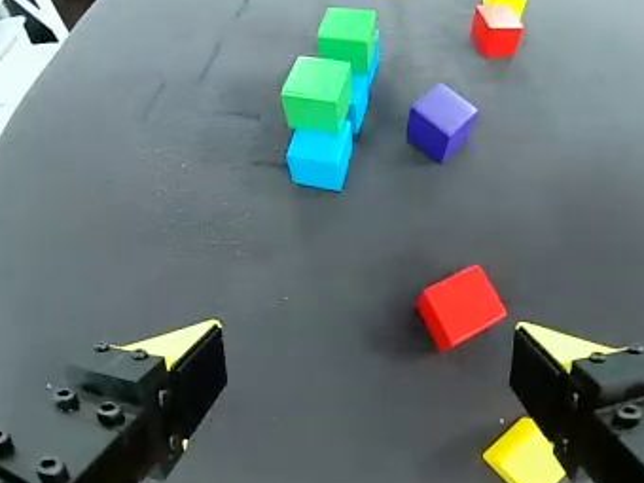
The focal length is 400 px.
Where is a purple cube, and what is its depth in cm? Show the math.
Pixel: (444, 116)
Endpoints: (419, 149), (460, 97)
Span in the image = sqrt((460 - 419)^2 + (149 - 97)^2) = 66 px
Real span ≈ 4.1 cm
Depth = focal length * real span / span in the image = 400 * 4.1 / 66 = 24.8 cm
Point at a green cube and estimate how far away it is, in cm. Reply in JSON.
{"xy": [317, 93], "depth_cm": 19.8}
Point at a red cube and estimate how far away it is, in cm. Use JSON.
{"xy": [459, 305], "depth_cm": 17.3}
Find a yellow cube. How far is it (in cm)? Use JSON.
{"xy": [519, 457], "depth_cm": 13.6}
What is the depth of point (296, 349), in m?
0.190
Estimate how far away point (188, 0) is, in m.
0.345
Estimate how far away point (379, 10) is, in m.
0.327
